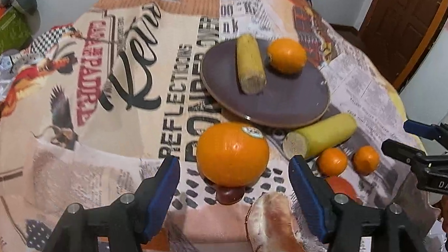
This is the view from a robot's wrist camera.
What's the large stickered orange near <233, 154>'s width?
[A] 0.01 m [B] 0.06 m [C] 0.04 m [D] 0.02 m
[B]
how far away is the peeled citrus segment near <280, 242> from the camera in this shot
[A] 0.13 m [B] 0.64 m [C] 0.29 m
[A]
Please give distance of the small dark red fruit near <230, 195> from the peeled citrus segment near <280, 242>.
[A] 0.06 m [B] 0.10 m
[A]
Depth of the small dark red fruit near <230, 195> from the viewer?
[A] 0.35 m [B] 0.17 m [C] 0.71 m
[B]
